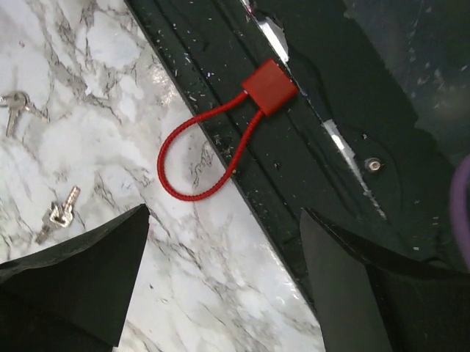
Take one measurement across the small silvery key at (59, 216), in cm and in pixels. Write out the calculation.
Real size ≈ 2.7 cm
Edge pixels: (48, 209), (70, 223)
Size in pixels = sqrt((70 - 48)^2 + (223 - 209)^2) = 26 px
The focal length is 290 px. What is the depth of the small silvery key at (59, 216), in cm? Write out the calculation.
Depth = focal length * real size / size in pixels = 290 * 2.7 / 26 = 30.1 cm
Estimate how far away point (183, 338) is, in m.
0.27
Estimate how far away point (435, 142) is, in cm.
21.8
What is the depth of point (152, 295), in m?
0.27
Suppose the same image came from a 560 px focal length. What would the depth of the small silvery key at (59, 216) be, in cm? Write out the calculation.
Depth = focal length * real size / size in pixels = 560 * 2.7 / 26 = 58.2 cm
